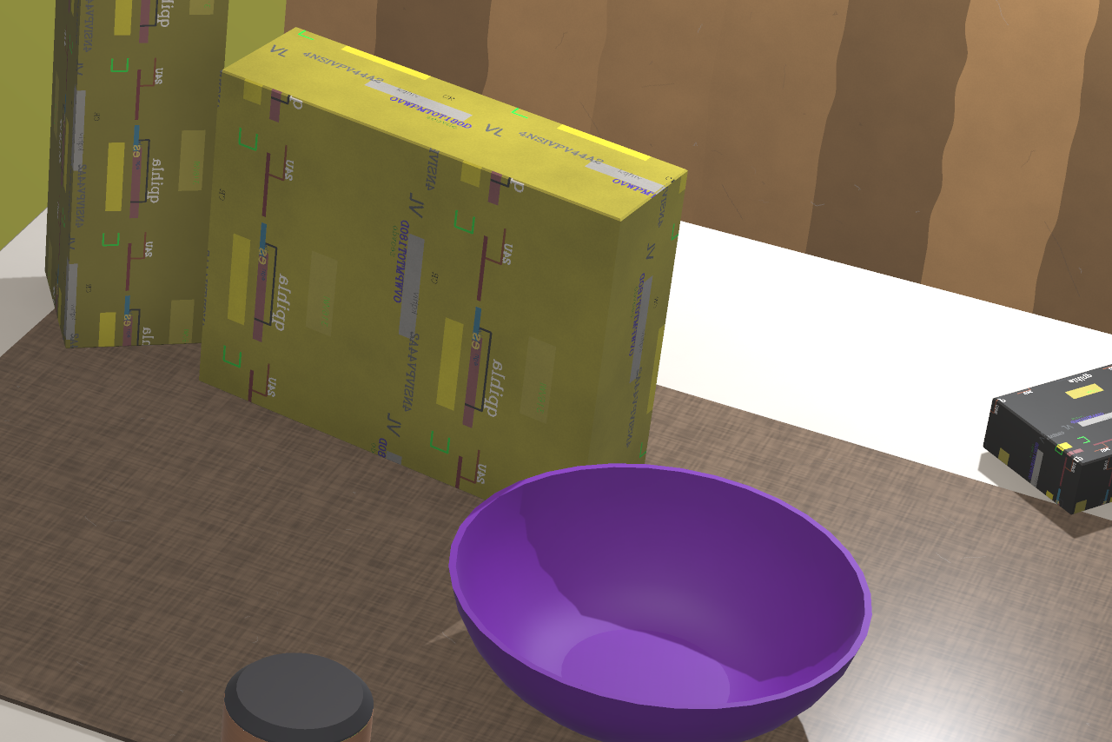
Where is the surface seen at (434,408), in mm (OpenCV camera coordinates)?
(-55, 17, 1577)

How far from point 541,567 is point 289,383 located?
0.181 m

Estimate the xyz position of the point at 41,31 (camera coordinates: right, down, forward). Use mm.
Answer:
(-401, -264, 2697)

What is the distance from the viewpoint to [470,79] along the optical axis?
2.063 m

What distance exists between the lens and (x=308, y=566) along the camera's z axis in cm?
152.4

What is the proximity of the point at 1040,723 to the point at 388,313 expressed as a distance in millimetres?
344

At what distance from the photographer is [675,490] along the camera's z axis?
1522 mm

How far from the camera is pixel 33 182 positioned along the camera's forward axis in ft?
9.077

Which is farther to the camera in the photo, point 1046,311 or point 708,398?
point 1046,311

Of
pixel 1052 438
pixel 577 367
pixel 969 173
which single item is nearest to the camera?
pixel 577 367

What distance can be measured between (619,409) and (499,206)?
11.3 centimetres

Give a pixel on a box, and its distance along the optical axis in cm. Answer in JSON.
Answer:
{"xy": [433, 268], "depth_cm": 154.4}

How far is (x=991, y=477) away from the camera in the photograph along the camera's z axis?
65.15 inches

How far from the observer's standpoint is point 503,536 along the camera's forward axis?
1.491 m

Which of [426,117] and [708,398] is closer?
[426,117]

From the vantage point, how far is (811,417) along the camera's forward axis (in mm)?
1684

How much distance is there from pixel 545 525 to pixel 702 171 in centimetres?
57.0

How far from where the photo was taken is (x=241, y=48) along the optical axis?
2.643m
